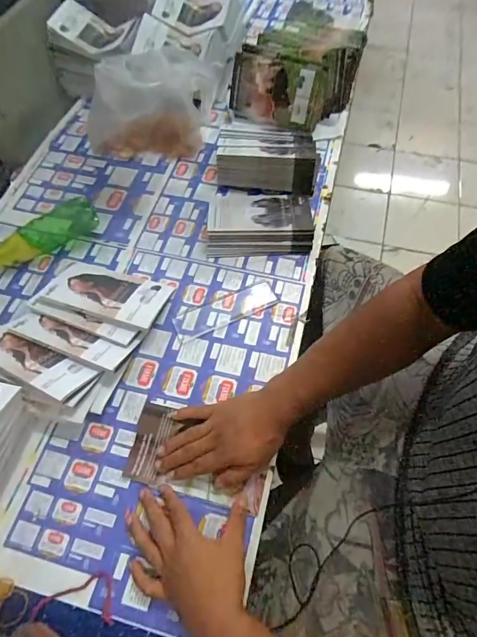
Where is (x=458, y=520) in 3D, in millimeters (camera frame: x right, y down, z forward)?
(184, 169, 309)

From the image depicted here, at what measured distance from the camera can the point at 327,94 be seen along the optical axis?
0.77 metres

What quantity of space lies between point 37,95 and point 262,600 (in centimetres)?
106.9

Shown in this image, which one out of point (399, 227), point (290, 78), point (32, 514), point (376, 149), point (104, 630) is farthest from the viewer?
point (376, 149)

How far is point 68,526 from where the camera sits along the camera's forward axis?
0.46 meters

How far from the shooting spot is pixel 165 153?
0.81 m

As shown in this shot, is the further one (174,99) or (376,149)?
(376,149)

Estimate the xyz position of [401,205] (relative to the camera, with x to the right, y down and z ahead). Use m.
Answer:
(0.732, -0.504, 1.677)

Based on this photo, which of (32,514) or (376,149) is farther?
(376,149)

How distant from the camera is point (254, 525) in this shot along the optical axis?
44.3 centimetres

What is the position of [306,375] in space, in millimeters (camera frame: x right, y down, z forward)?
(81, 67, 442)

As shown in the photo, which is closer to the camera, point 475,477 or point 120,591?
point 475,477

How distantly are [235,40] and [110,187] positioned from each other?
0.49 m

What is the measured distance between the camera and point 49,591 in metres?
0.43

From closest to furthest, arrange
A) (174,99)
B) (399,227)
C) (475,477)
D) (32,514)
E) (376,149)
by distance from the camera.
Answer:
(475,477)
(32,514)
(174,99)
(399,227)
(376,149)

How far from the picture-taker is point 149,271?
2.096ft

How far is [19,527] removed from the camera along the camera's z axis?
1.507 ft

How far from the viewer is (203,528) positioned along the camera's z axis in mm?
449

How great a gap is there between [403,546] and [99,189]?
0.74 m

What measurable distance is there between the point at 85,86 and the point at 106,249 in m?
0.50

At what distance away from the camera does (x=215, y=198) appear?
71.2cm

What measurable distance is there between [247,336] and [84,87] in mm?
751

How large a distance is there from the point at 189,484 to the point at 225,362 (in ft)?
0.56
